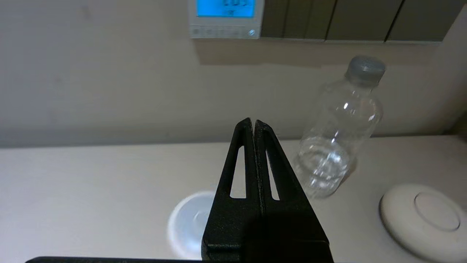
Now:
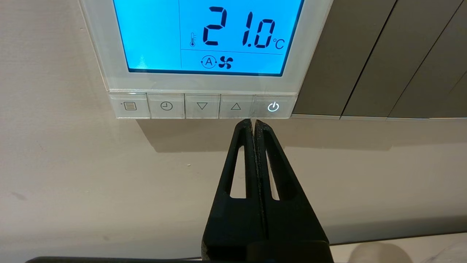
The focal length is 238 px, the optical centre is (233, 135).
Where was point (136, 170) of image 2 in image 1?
[191, 76]
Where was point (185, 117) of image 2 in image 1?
[216, 37]
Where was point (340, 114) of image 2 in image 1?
[282, 37]
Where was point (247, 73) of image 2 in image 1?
[240, 16]
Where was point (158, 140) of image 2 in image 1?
[203, 57]
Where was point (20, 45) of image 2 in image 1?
[158, 10]
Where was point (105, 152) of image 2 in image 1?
[178, 64]
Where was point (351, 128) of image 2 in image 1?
[295, 50]
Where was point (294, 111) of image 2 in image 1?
[261, 35]
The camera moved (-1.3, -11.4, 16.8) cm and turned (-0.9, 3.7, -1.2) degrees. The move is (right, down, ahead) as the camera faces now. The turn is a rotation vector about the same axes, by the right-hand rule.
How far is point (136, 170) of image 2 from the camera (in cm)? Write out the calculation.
In image 1: (191, 76)
Lens distortion: small
With the camera's turn undone = (191, 76) rotated by (0.9, -3.7, 1.2) degrees = (176, 70)
Parallax in y = 70 − 170 = -100 px
Pixels from centre = 70 − 135 = -65 px
Depth = (focal length × move down − pixels from centre × move ahead) / parallax = (238 × (-11.4) − (-65) × 16.8) / (-100) = (-2713.2 − (-1092)) / (-100) = -1621.2 / (-100) = 16.2 cm
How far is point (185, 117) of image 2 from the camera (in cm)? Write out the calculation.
In image 1: (216, 37)
Lens distortion: small
With the camera's turn undone = (216, 37) rotated by (0.9, -3.7, 1.2) degrees = (202, 31)
Parallax in y = 31 − 117 = -86 px
Pixels from centre = 31 − 135 = -104 px
Depth = (focal length × move down − pixels from centre × move ahead) / parallax = (238 × (-11.4) − (-104) × 16.8) / (-86) = (-2713.2 − (-1747.2)) / (-86) = -966 / (-86) = 11.2 cm
